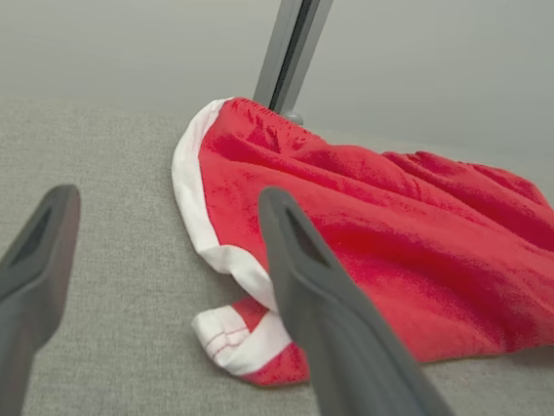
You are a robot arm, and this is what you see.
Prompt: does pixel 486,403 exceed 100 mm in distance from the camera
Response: Yes

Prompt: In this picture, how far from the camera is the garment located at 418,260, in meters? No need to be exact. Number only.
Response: 0.25

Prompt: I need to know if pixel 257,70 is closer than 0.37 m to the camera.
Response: No

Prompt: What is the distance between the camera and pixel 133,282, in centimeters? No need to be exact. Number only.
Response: 23

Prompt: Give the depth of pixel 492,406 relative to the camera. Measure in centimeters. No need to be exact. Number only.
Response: 24

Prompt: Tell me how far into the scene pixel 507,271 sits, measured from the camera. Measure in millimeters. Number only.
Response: 240

